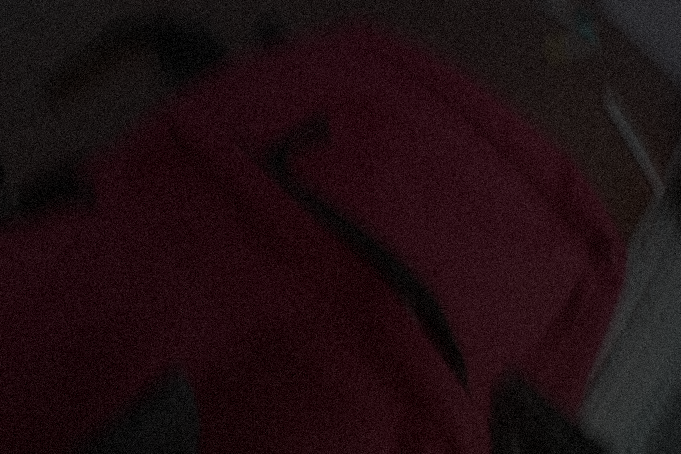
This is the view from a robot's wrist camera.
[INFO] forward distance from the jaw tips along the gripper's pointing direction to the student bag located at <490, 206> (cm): 15
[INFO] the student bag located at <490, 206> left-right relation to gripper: right
